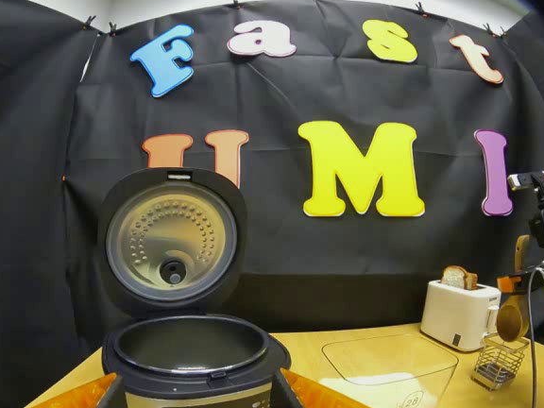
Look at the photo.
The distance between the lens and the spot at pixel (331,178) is 30.5in.
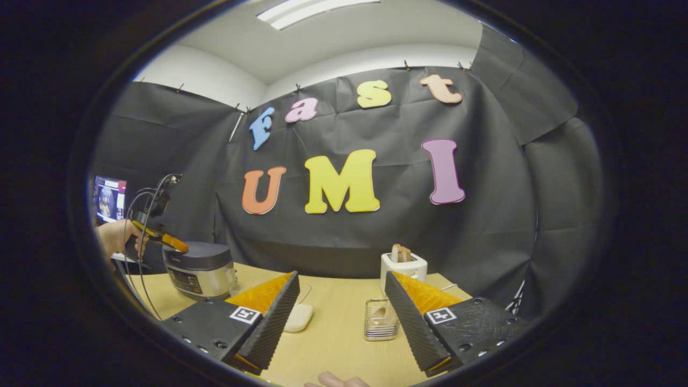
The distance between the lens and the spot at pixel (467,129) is 21.7in.
